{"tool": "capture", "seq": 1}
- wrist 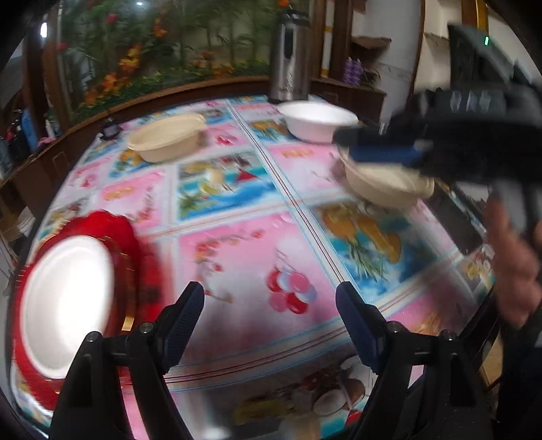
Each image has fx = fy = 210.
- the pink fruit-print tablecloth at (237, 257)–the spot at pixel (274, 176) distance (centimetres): 13.6
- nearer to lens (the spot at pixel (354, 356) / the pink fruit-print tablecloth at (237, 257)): spot at pixel (354, 356)
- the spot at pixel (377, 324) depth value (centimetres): 7.3
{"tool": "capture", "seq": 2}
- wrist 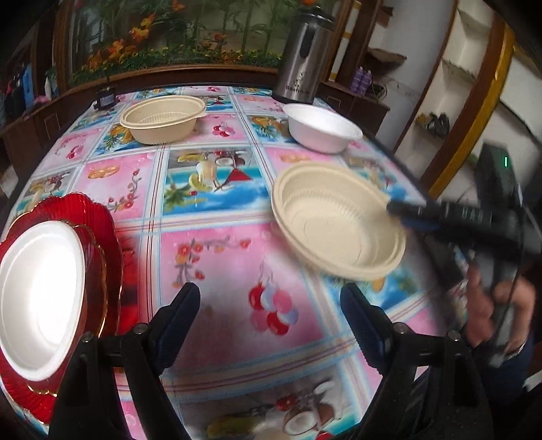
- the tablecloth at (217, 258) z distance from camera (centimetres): 18.1
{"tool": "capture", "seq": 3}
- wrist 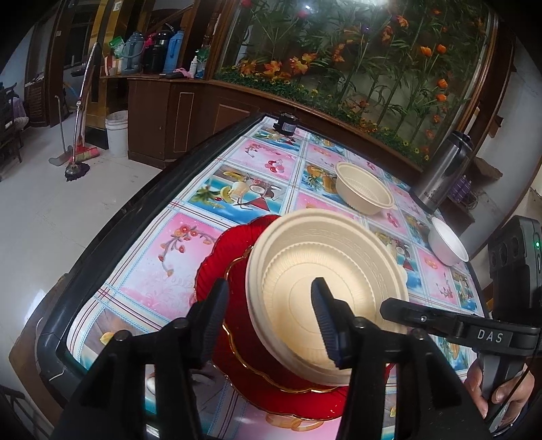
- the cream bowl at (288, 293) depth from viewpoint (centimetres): 16.7
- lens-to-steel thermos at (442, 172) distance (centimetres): 48.2
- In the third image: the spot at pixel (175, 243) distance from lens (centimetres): 21.6
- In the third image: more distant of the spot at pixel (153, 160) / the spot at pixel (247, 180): spot at pixel (153, 160)
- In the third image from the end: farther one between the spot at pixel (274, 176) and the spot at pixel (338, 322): spot at pixel (274, 176)
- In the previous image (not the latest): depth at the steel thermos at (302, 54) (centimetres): 37.8
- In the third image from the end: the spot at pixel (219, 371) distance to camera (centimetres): 11.9
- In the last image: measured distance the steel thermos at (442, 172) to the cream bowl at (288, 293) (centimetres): 66.6
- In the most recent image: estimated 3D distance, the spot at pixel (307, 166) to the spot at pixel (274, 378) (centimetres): 43.2
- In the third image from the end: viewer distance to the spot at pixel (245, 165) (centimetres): 29.5
